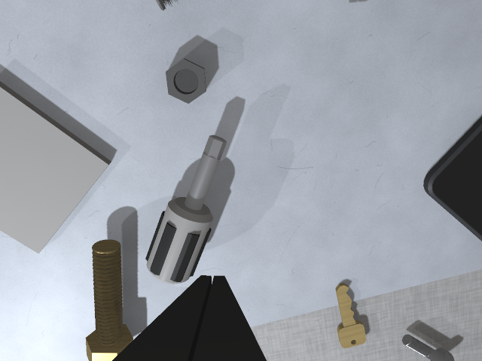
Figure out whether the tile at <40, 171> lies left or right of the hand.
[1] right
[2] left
[2] left
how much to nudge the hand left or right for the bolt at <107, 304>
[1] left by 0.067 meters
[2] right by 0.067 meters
[1] left by 0.067 meters
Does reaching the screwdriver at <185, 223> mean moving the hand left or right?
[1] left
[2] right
[1] left
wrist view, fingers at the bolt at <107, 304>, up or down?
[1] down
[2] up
[1] down
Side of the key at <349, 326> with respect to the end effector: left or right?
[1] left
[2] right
[2] right
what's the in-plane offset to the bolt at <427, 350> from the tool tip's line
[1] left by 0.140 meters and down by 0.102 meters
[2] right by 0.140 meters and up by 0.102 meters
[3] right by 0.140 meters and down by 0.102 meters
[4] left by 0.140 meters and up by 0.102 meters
[3] right by 0.140 meters and down by 0.102 meters
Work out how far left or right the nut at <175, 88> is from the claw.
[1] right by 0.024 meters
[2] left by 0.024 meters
[2] left by 0.024 meters
